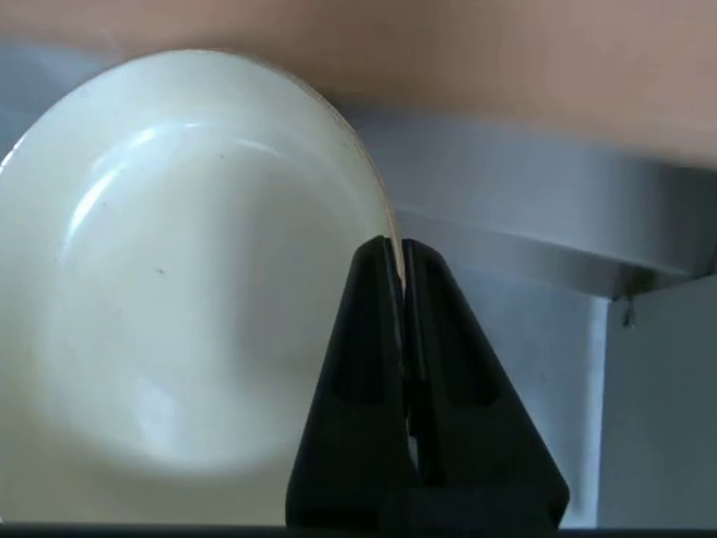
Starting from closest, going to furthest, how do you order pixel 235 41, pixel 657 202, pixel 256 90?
1. pixel 256 90
2. pixel 235 41
3. pixel 657 202

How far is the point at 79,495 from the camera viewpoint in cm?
14.4

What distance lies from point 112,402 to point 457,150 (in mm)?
470

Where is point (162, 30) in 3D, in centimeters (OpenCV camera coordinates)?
(-8.6, -10.4, 21.3)

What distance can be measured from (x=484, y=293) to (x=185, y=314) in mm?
803

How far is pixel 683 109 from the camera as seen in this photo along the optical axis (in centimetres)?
16.2

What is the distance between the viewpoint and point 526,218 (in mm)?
520

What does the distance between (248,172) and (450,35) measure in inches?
3.69

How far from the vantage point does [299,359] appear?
15.5 centimetres

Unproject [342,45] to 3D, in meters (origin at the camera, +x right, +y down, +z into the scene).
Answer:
(-0.006, -0.088, 0.192)

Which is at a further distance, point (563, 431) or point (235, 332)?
point (563, 431)

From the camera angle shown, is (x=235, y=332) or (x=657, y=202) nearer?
(x=235, y=332)

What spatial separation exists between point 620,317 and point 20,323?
62.6 cm

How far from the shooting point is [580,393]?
850 millimetres

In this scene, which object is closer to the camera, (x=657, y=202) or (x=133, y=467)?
(x=133, y=467)

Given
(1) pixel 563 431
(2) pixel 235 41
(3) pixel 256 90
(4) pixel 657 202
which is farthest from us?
(1) pixel 563 431

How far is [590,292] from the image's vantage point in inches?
29.31

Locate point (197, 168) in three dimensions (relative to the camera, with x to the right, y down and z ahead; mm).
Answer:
(-54, -34, 164)

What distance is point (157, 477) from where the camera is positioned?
5.93 inches

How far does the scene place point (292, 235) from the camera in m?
0.157

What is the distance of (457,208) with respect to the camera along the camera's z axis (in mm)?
541

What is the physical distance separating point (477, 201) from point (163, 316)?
0.431m

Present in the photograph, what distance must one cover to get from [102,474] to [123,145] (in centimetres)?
10.6
